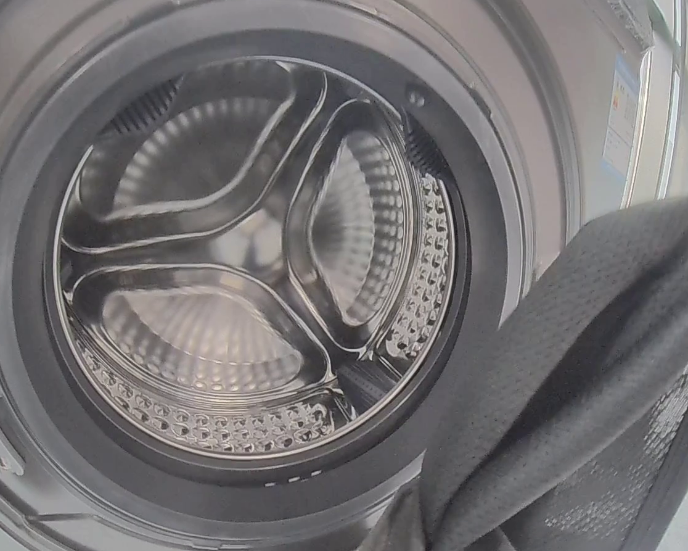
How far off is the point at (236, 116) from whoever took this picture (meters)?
About 0.398 meters
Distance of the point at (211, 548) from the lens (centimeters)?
About 17.4 centimeters
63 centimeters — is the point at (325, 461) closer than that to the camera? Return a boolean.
True
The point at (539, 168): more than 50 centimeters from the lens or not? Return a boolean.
False
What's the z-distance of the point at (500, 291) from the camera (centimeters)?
About 21.9 centimeters
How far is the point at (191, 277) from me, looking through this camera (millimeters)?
About 421 millimeters
